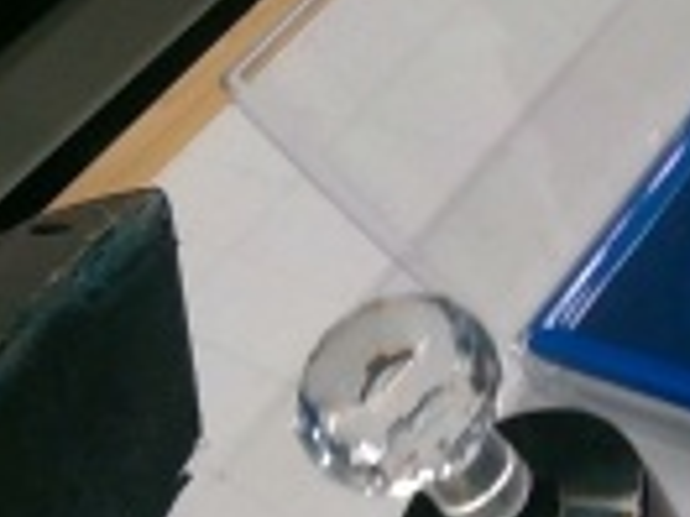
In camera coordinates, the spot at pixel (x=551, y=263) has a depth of 0.27 m.
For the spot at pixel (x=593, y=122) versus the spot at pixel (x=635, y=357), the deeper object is the spot at pixel (x=593, y=122).
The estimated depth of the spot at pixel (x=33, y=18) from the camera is 1.75 m.
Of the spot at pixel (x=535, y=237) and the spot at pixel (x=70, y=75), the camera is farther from the spot at pixel (x=70, y=75).
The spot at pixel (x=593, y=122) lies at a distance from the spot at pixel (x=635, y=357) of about 0.07 m.
